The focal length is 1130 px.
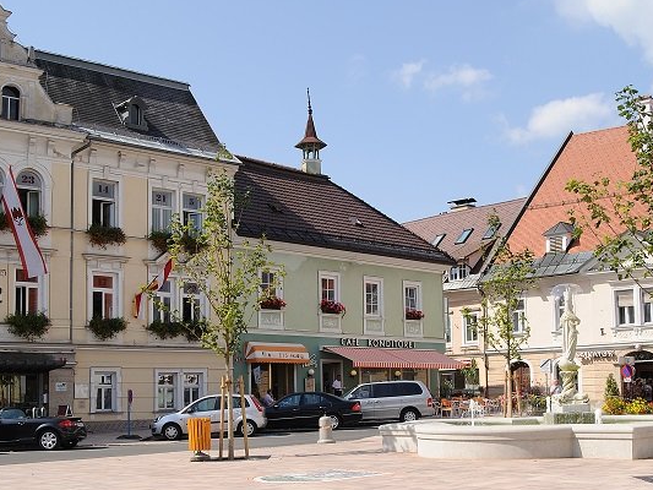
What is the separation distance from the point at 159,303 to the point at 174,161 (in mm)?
12467

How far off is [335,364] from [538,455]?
25.1 metres

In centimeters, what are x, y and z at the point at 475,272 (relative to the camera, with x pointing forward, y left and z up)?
(5971, -792, -146)

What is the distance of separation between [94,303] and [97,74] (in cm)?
884

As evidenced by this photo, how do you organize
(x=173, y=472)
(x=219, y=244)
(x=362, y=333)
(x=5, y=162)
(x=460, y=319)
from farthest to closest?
(x=460, y=319) > (x=362, y=333) > (x=5, y=162) > (x=219, y=244) > (x=173, y=472)

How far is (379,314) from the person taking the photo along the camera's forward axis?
47.3 metres

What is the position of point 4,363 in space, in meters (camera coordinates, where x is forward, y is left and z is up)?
(34.14, 9.77, -3.58)

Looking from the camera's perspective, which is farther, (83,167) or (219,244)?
(83,167)

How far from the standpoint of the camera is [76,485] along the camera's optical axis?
58.8 ft

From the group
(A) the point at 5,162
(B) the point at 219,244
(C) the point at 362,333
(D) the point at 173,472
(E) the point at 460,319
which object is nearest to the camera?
(D) the point at 173,472

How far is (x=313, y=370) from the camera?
44007 millimetres

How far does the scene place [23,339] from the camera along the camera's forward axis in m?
35.4

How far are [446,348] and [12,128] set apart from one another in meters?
27.5

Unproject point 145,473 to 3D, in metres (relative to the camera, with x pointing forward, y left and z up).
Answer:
(20.34, 3.27, -4.12)

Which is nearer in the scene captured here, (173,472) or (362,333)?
(173,472)

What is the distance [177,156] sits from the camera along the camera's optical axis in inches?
1578

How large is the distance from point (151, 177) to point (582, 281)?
23.0 meters

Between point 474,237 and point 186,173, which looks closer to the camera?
point 186,173

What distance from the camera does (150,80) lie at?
141 ft

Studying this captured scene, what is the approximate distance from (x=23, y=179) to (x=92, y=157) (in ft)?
8.73

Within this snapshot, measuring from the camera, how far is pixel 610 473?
17347 mm

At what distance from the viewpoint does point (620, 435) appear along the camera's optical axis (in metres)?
19.8

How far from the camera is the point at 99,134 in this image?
3846cm
